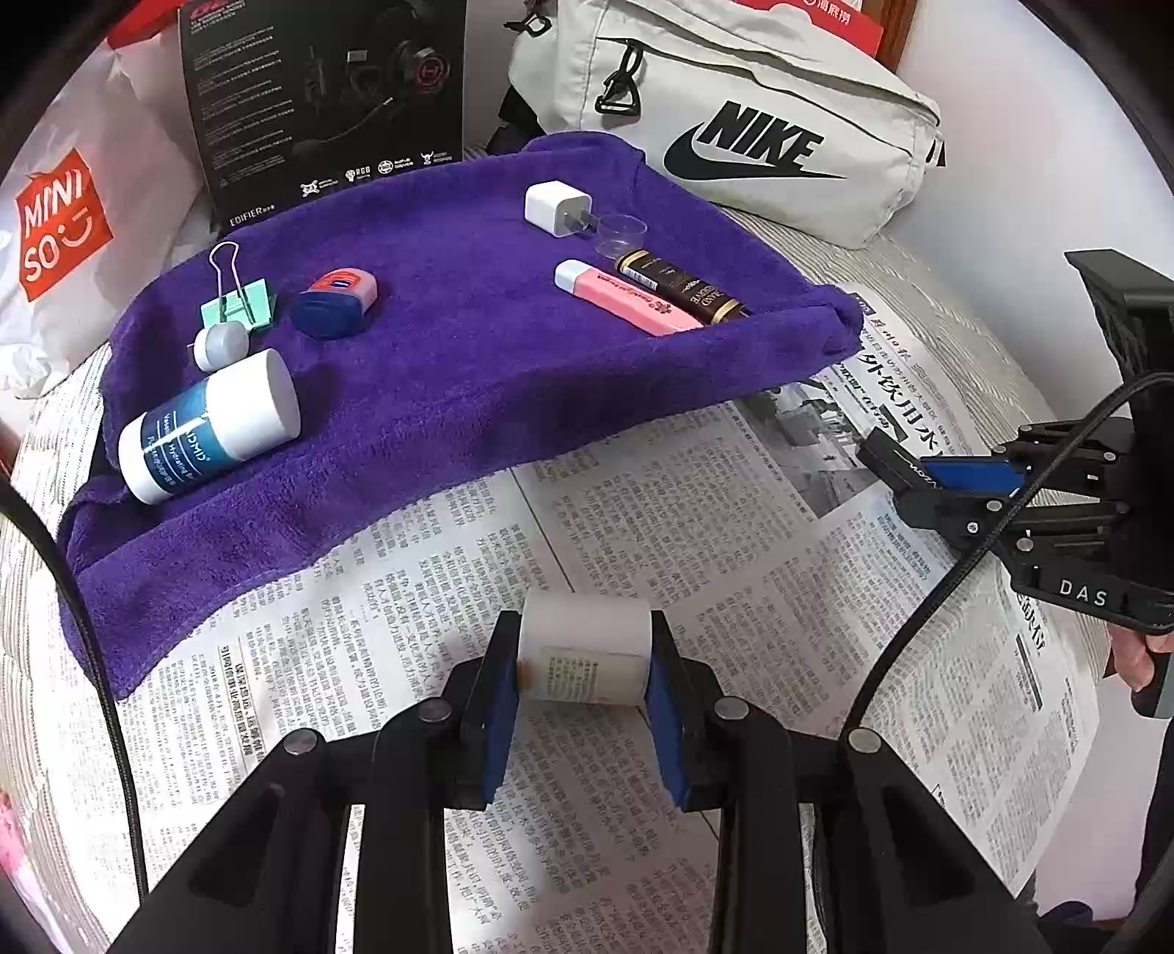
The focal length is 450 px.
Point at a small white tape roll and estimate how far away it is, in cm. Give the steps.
Position in the image: (585, 647)
Opposite edges: (518, 643), (650, 653)
Size in pixels = √((650 - 518)² + (653 - 643)²) = 132 px
Physical size ≈ 3.1 cm
Distance = focal length × physical size / size in pixels = 450 × 3.1 / 132 = 10.6 cm
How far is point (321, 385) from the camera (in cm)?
15.9
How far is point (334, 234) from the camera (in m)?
0.202
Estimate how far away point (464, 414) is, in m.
0.121
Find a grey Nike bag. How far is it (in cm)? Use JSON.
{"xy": [739, 137], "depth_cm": 22.7}
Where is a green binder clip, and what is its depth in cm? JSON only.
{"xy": [250, 306], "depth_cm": 16.6}
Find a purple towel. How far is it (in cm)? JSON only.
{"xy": [478, 369], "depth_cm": 17.0}
